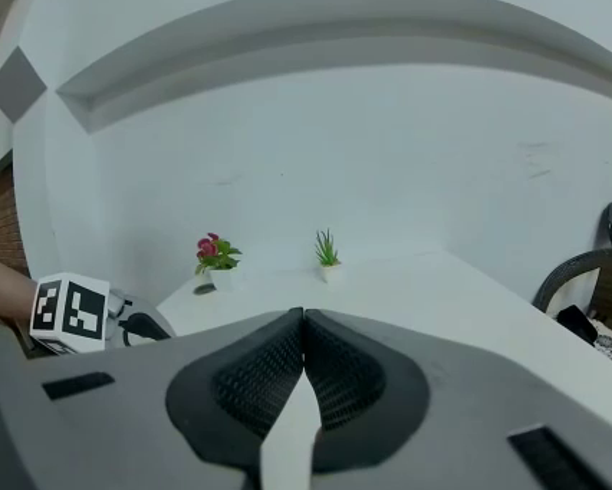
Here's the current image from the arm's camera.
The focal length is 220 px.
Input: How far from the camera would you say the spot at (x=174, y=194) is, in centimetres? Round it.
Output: ~62 cm.
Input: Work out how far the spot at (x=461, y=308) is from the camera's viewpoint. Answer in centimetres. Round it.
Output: ~38 cm.
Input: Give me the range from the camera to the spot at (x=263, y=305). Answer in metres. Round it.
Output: ~0.51 m.
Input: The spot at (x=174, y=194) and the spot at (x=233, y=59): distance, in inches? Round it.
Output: ~18 in.
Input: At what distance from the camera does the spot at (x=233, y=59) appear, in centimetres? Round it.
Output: ~48 cm.
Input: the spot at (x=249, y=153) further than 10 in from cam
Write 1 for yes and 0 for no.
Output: 1
